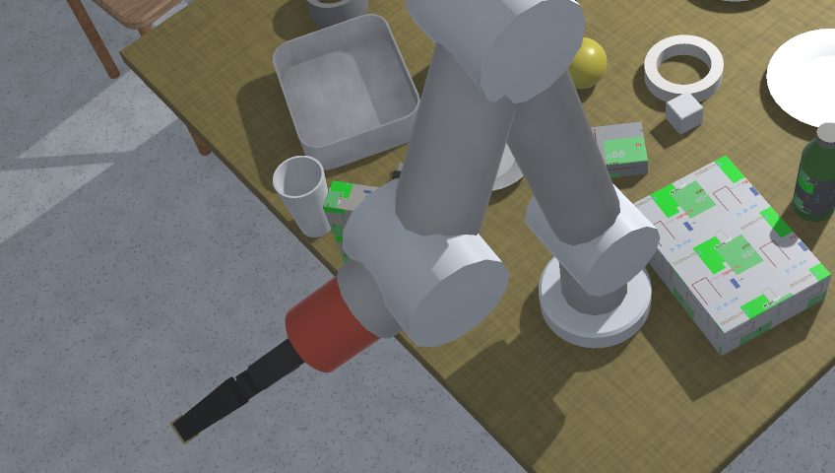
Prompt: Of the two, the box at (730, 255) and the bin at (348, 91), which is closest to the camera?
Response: the box

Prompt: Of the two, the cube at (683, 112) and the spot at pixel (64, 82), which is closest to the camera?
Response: the cube at (683, 112)

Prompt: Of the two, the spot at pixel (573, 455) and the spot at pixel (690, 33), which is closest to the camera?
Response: the spot at pixel (573, 455)

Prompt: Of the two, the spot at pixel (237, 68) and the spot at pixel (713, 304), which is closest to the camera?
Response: the spot at pixel (713, 304)

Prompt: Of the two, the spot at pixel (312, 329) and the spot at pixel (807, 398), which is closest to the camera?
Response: the spot at pixel (312, 329)

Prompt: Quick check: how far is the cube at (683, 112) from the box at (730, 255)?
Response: 0.25 m

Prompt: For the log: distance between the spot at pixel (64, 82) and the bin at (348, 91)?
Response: 1.45 m

